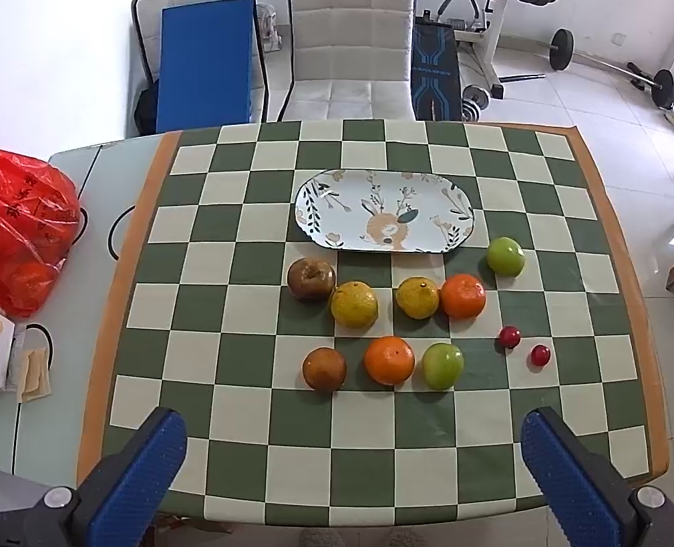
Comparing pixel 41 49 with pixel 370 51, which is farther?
pixel 370 51

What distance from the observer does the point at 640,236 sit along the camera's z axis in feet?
4.852

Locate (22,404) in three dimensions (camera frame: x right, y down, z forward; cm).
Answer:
(-51.1, 20.3, 49.2)

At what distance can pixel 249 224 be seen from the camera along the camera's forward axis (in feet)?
2.085

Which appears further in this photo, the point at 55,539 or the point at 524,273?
the point at 524,273

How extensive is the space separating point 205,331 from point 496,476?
436 mm

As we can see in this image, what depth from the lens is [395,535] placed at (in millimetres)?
953

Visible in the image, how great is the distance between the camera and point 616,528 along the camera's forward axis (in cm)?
5.8

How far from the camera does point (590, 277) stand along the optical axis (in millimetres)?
576

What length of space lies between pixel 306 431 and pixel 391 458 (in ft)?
0.363

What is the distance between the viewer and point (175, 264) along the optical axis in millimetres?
604

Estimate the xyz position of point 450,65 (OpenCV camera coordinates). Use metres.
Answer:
(0.531, -0.996, 1.725)

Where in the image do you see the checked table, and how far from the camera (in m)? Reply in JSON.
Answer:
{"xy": [362, 458], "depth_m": 0.465}

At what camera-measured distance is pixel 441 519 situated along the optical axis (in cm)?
42.4

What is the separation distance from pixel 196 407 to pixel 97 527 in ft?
1.536

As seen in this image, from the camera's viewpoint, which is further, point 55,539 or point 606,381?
point 606,381

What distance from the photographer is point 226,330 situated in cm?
55.0

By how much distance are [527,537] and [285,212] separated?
113.5 centimetres

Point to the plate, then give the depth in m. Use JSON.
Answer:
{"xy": [385, 219], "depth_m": 0.625}
